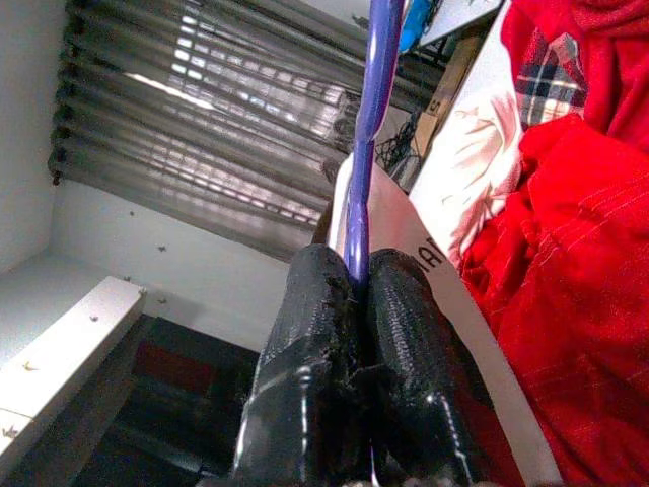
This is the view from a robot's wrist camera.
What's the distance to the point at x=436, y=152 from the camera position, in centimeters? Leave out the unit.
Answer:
46.5
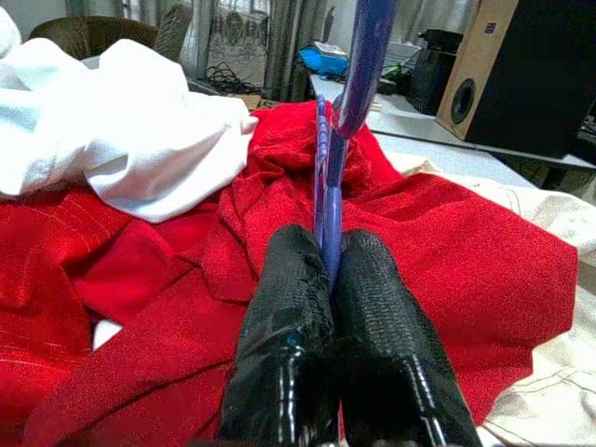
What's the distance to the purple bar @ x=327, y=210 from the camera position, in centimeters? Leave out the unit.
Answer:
8.2
